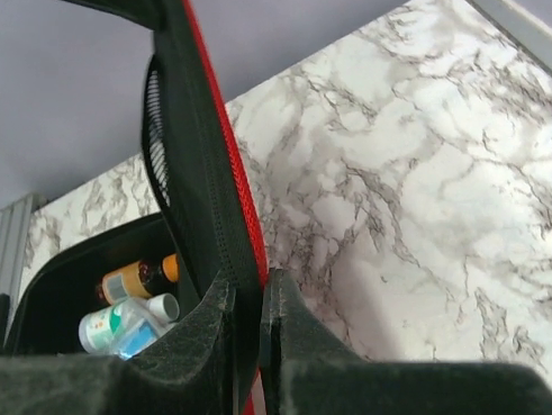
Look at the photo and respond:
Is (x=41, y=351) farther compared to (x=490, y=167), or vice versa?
(x=41, y=351)

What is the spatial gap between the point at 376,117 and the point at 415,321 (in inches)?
9.50

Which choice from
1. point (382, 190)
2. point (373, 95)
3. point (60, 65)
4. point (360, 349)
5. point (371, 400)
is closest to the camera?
point (371, 400)

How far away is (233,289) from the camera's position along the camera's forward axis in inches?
4.73

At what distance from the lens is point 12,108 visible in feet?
2.07

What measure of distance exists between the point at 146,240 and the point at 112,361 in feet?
1.47

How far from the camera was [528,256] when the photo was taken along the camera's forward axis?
354mm

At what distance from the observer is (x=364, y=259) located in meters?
0.42

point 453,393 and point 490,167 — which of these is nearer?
point 453,393

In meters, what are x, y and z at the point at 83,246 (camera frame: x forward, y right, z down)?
(0.469, -0.205, 0.042)

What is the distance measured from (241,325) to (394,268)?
1.074 feet

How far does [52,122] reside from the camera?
0.66m

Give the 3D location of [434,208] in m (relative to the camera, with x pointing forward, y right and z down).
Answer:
(0.413, 0.148, 0.001)

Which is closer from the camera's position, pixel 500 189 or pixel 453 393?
pixel 453 393

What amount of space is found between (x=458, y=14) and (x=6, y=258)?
72.4 cm

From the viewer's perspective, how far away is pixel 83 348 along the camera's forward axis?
485mm

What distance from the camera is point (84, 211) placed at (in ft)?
2.15

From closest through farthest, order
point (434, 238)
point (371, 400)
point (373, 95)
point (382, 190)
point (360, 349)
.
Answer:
point (371, 400) < point (360, 349) < point (434, 238) < point (382, 190) < point (373, 95)

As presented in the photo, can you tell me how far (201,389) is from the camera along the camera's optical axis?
1.68 inches

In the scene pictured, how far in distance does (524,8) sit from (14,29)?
2.015ft

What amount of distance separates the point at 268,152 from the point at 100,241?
22.1 cm

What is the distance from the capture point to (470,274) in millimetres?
366

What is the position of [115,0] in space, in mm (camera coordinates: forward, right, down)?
(250, -90, -116)
